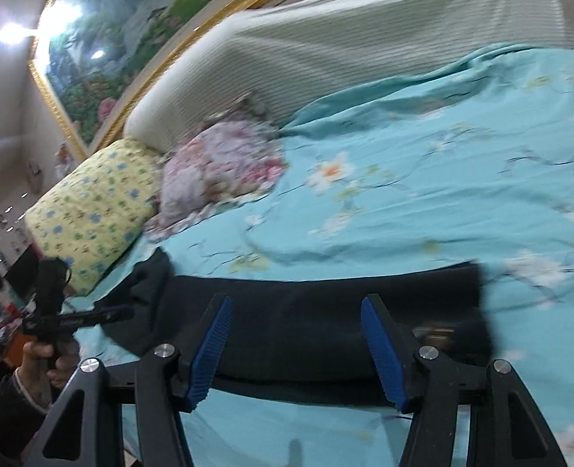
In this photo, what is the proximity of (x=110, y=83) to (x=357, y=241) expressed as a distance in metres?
1.339

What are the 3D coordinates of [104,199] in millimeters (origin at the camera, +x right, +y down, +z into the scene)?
(-582, -106, 711)

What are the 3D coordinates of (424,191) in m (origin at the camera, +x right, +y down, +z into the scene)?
(0.162, -0.049, 0.286)

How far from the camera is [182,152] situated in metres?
0.716

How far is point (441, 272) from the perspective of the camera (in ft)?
0.587

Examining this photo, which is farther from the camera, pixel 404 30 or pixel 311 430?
pixel 404 30

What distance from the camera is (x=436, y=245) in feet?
0.719

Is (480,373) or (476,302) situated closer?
(480,373)

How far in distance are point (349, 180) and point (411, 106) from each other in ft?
0.716

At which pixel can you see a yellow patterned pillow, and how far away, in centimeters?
(92,208), 68.5 centimeters

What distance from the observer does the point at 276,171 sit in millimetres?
580

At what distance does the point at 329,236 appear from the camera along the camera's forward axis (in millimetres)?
342

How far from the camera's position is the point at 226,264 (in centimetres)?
43.8

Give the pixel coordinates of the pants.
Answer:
(324, 313)

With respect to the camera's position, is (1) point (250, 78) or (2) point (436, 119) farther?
(1) point (250, 78)

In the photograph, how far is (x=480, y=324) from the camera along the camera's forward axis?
0.136 metres

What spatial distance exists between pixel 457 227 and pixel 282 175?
0.401m

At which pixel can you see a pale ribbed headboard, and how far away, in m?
(363, 41), 0.465 m

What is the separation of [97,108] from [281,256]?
1403 mm

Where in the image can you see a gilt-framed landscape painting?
(157, 15)

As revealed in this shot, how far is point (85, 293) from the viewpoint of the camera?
2.064ft
